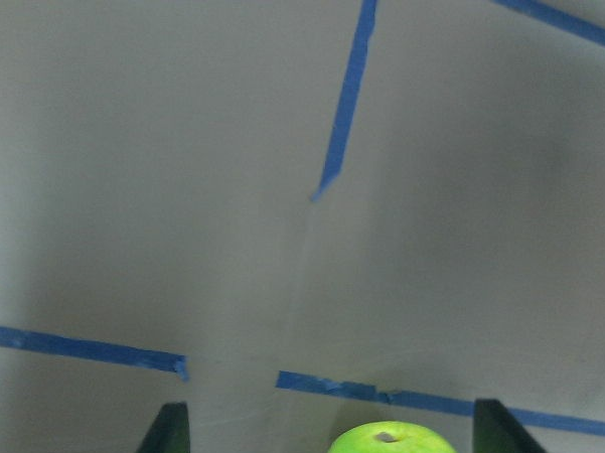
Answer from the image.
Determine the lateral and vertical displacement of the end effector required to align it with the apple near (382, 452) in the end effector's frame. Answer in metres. Go 0.036 metres right and 0.067 metres down.
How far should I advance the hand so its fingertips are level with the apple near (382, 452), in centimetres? Around 8.8 centimetres to go.
